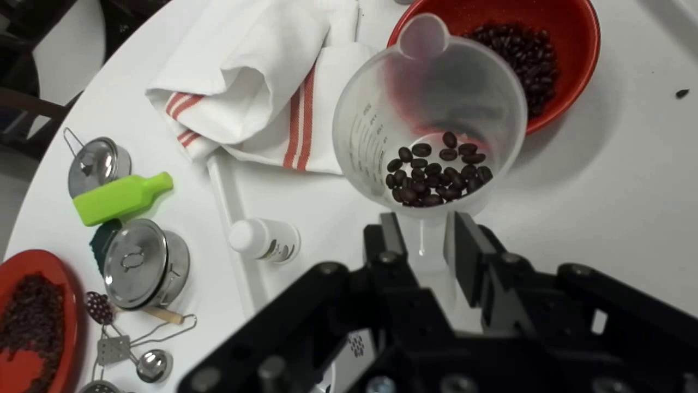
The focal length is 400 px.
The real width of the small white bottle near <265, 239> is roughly 3.8 cm.
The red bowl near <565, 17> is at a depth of 32.3 cm.
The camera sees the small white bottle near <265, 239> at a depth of 36.4 cm.
